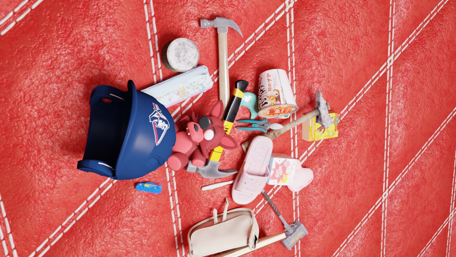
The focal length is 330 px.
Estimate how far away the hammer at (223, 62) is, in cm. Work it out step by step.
Opposite edges: (201, 18), (225, 108)
Actual size across the line of sight ~ 27.4 cm
Size in the image = sqrt((225 - 201)**2 + (108 - 18)**2) = 93 px
Distance = focal length * actual size / size in the image = 330 * 27.4 / 93 = 97.2 cm
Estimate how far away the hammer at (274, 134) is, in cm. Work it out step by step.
Opposite edges: (243, 151), (322, 96)
Actual size across the line of sight ~ 31.4 cm
Size in the image = sqrt((322 - 243)**2 + (151 - 96)**2) = 96 px
Distance = focal length * actual size / size in the image = 330 * 31.4 / 96 = 107.9 cm
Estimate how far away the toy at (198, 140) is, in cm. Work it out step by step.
Opposite edges: (167, 165), (231, 136)
Actual size across the line of sight ~ 19.7 cm
Size in the image = sqrt((231 - 167)**2 + (165 - 136)**2) = 70 px
Distance = focal length * actual size / size in the image = 330 * 19.7 / 70 = 92.9 cm
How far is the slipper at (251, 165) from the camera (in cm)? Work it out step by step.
Opposite edges: (268, 137), (240, 204)
Actual size across the line of sight ~ 23.0 cm
Size in the image = sqrt((268 - 240)**2 + (204 - 137)**2) = 73 px
Distance = focal length * actual size / size in the image = 330 * 23.0 / 73 = 104.0 cm
